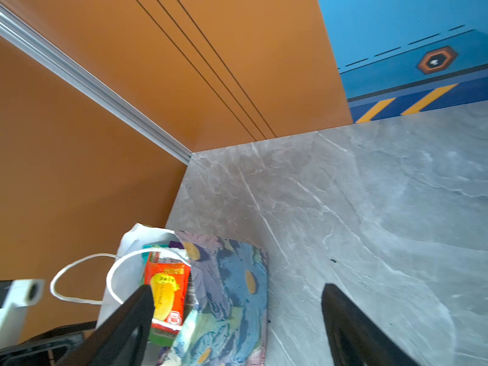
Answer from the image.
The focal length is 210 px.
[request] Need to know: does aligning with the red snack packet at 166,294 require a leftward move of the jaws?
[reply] Yep
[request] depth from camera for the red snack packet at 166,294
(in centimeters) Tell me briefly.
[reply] Looks like 29.9 cm.
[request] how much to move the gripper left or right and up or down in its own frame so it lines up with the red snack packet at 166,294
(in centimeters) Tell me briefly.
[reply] Shift 10.5 cm left and 18.7 cm down.
